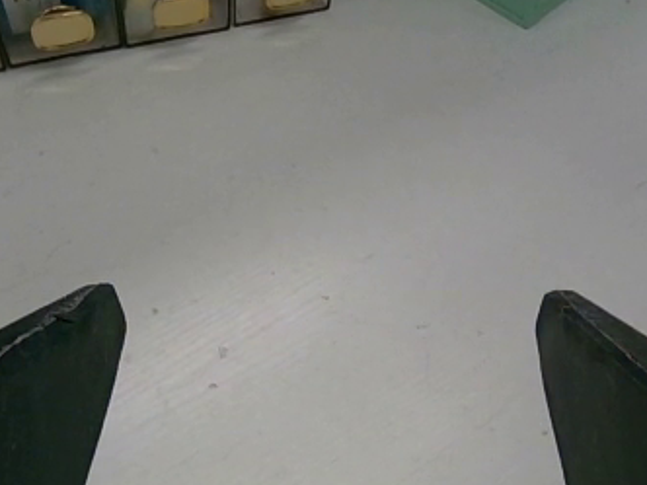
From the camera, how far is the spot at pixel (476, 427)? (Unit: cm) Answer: Approximately 40.1 cm.
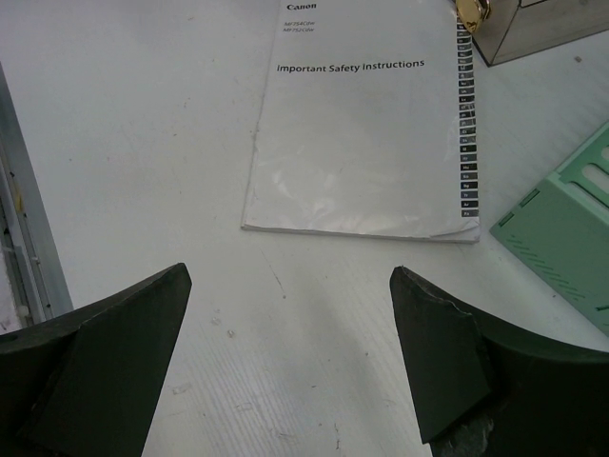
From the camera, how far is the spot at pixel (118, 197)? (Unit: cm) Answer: Approximately 32.9 cm.
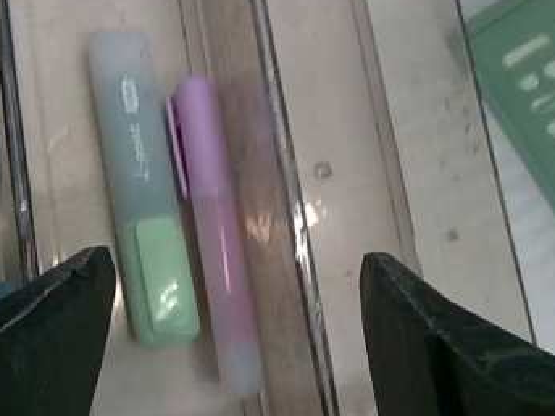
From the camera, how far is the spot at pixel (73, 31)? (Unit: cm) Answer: Approximately 24.0 cm.
